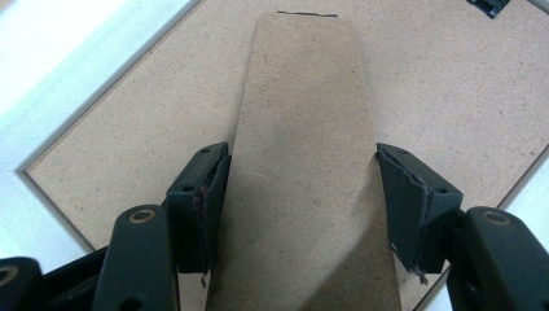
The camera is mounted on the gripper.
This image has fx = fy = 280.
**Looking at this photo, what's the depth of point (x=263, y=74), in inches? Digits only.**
4

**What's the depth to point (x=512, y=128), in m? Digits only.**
0.10

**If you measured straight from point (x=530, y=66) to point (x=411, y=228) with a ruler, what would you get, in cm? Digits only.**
9

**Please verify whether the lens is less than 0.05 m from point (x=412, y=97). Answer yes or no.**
No

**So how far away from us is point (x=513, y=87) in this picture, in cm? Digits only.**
11

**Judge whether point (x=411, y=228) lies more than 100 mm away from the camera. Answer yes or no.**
No

